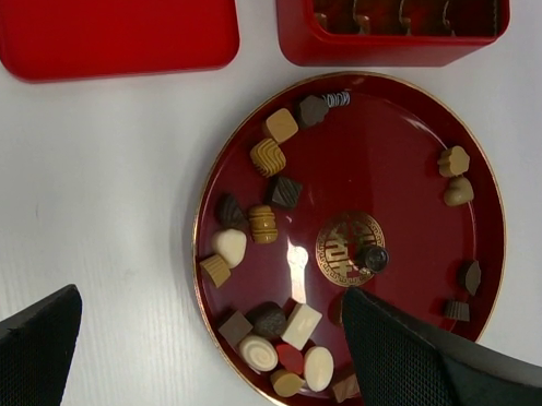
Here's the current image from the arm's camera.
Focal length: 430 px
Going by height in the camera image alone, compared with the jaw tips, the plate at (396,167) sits higher.
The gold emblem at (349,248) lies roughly 26.8 cm from the fingertips.
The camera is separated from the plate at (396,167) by 39.6 cm.
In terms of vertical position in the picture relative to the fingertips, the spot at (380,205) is further up.
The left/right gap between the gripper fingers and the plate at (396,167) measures 16.8 cm right.
